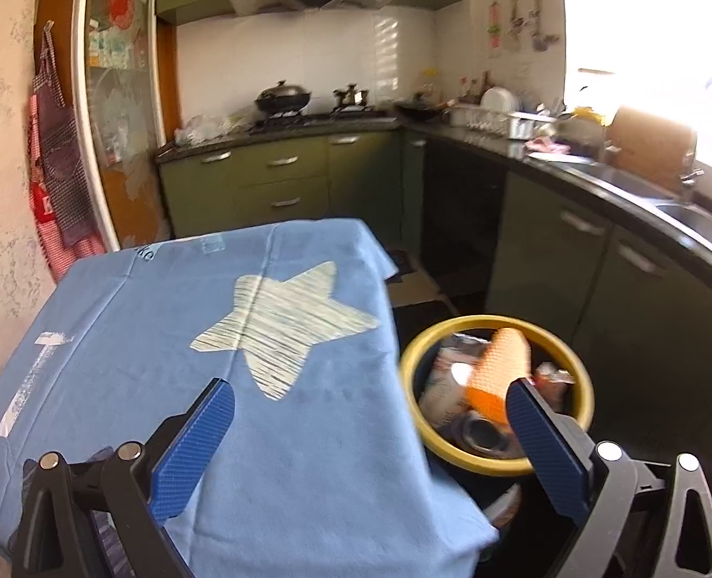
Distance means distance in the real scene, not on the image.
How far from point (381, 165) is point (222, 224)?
2.894ft

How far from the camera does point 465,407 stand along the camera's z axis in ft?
1.058

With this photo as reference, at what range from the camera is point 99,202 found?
849mm

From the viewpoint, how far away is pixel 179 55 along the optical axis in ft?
4.747

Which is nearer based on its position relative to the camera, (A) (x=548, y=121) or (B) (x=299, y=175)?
(A) (x=548, y=121)

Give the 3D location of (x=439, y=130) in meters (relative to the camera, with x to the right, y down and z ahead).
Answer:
(0.352, -0.683, 1.272)

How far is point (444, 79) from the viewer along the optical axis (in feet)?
5.793

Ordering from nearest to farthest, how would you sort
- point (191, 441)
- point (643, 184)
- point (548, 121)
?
point (191, 441) → point (643, 184) → point (548, 121)

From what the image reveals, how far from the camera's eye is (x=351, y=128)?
1.495 metres

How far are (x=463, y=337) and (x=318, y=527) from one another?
0.289 m

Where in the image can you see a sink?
(694, 217)

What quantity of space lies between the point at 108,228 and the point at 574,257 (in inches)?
55.60

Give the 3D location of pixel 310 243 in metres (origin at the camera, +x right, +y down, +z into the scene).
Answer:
(-0.069, -0.069, 0.500)

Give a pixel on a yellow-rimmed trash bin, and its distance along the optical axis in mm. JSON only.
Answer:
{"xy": [499, 462], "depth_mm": 249}

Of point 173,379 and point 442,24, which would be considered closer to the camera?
point 173,379

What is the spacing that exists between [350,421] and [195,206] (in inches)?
63.23

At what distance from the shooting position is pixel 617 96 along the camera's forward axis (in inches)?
31.48

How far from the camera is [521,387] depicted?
9.4 centimetres

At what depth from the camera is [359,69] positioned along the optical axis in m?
1.762
